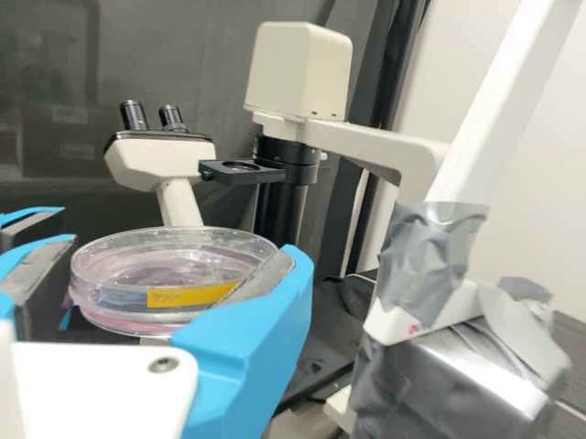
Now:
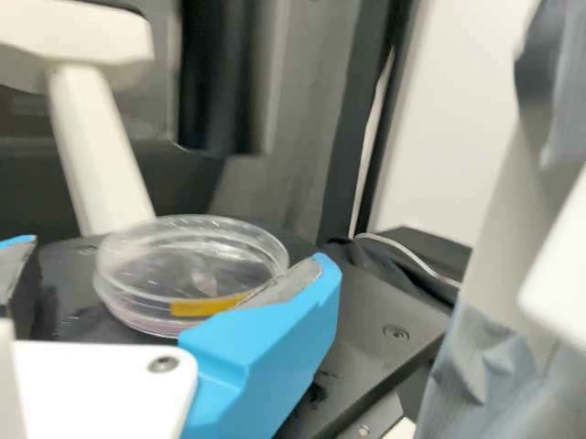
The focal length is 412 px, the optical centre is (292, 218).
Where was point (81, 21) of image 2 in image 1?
[181, 152]
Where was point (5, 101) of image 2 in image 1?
[93, 171]
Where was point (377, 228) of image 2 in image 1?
[362, 270]
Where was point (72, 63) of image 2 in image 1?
[177, 178]
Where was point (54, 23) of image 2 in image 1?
[168, 156]
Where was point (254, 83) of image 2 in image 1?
[290, 227]
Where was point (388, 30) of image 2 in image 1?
[377, 119]
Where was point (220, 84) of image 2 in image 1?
[276, 228]
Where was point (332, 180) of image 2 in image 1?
[329, 231]
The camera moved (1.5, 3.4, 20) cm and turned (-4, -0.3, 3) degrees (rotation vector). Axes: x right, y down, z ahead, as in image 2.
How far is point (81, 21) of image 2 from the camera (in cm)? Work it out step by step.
Match in image 1: (181, 152)
Lens distortion: small
Corrected for the turn = (181, 152) rotated by (4, 0.3, -3) degrees = (178, 128)
Parallax in y = 128 - 21 = 107 px
Pixels from centre = 128 - 218 = -90 px
Depth = (focal length · move down - pixels from centre · move ahead) / parallax = (412 · 3.4 - (-90) · 20) / 107 = (1400.8 - (-1800)) / 107 = 3200.8 / 107 = 29.9 cm
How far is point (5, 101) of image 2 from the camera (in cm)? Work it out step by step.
Match in image 1: (93, 171)
Lens distortion: small
Corrected for the turn = (93, 171) rotated by (4, 0.3, -3) degrees = (91, 152)
Parallax in x = 91 - 5 = 86 px
Pixels from centre = 91 - 292 = -201 px
Depth = (focal length · move right - pixels from centre · move ahead) / parallax = (412 · 1.5 - (-201) · 20) / 86 = (618 - (-4020)) / 86 = 4638 / 86 = 53.9 cm
